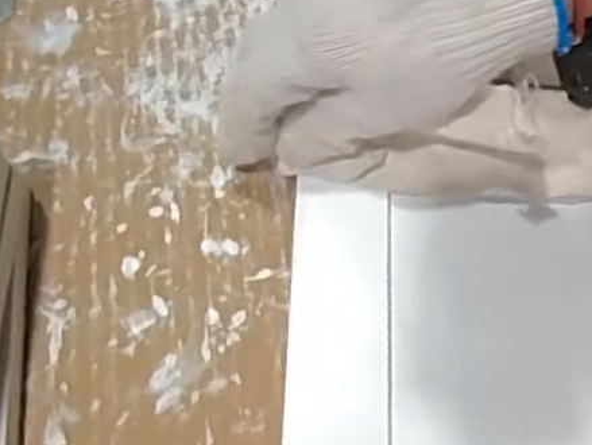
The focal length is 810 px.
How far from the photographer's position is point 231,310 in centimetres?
33.5

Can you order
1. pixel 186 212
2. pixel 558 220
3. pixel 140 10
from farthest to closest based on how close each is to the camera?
pixel 140 10 > pixel 186 212 > pixel 558 220

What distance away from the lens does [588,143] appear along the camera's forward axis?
331mm

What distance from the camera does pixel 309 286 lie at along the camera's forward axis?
0.332 meters

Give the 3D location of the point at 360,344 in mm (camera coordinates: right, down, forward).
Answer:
(26, 48, 319)

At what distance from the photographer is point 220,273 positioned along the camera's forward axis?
34.4cm

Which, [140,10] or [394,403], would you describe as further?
[140,10]

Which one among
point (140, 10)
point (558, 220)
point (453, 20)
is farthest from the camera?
point (140, 10)

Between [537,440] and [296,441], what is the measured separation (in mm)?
89

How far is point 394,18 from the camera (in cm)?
28.4

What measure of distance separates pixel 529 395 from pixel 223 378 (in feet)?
0.384

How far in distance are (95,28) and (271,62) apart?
0.457 ft

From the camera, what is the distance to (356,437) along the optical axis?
30.4 cm

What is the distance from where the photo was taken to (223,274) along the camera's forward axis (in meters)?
0.343

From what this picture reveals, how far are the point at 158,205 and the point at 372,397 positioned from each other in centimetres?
12.5

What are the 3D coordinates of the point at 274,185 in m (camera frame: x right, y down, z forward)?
(-0.009, -0.016, 0.357)

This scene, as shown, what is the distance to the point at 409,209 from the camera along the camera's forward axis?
1.100ft

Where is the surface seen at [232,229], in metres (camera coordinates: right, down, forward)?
(-0.026, 0.003, 0.351)

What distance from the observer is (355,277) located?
0.330 m

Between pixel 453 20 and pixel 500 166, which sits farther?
pixel 500 166

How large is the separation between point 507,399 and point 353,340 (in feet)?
0.208

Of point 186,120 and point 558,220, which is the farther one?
point 186,120

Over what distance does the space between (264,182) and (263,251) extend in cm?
3.2
